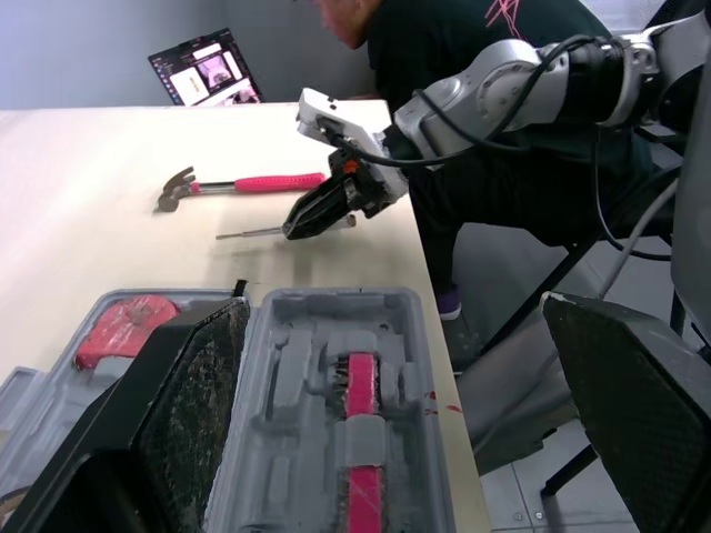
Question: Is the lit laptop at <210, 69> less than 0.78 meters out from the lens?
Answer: no

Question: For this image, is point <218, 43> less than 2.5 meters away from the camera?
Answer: yes

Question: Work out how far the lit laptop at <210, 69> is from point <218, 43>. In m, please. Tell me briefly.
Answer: They're about 0.08 meters apart.

